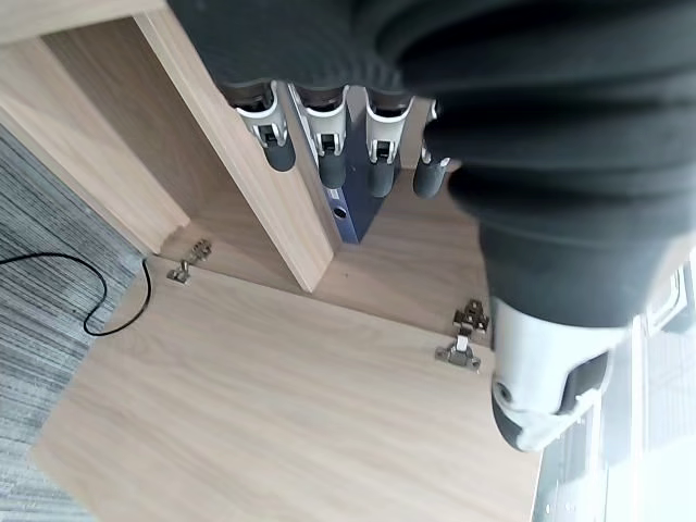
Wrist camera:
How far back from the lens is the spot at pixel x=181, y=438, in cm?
around 53.5 cm
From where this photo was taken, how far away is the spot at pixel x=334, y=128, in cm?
around 13.9 cm
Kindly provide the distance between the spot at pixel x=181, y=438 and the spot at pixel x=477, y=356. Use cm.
around 47.0 cm
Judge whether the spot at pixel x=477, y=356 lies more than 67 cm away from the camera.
no
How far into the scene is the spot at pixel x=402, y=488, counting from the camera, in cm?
around 43.9 cm
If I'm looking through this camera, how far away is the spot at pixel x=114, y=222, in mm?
around 649 mm
